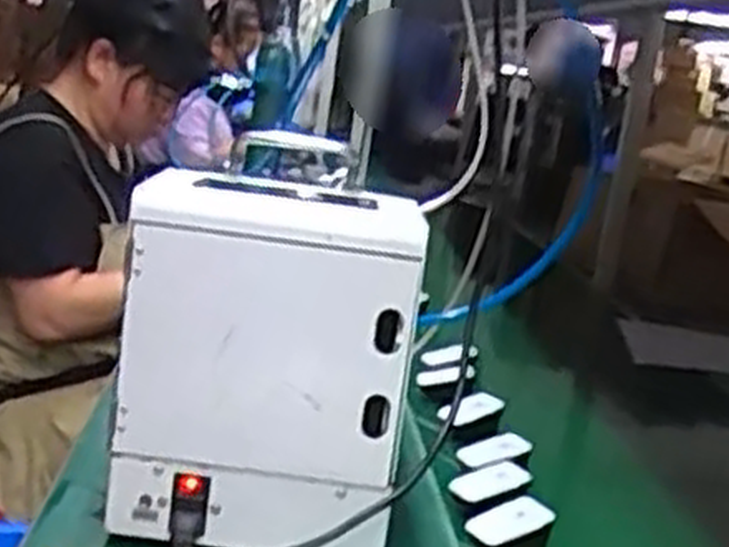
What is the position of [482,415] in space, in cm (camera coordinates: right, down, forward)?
(13.1, 15.7, 125.4)

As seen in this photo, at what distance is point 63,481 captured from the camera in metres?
0.92

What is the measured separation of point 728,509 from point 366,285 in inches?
39.84

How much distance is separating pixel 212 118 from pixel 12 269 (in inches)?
13.46

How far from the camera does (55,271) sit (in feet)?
4.81

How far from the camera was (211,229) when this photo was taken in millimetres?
813

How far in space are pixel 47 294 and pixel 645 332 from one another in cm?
102.5

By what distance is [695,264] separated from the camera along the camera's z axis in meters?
2.27

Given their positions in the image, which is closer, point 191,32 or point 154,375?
point 154,375

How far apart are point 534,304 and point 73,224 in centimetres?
79.5

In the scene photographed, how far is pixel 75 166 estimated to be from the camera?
59.51 inches

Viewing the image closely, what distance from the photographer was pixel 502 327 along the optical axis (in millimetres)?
1868

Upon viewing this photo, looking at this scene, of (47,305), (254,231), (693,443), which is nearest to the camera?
(254,231)

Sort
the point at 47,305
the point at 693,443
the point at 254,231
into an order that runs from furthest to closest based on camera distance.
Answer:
the point at 693,443, the point at 47,305, the point at 254,231

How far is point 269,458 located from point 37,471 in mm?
793

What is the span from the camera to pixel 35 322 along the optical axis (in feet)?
4.81

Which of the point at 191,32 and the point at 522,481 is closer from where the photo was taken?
the point at 522,481

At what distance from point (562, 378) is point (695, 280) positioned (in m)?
0.63

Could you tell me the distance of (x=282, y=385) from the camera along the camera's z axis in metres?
0.84

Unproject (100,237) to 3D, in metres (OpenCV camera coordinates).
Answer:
(-0.359, -0.049, 1.530)

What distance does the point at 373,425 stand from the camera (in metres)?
0.83

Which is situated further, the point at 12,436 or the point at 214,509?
the point at 12,436

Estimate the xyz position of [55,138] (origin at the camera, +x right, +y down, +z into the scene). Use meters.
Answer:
(-0.411, -0.180, 1.498)
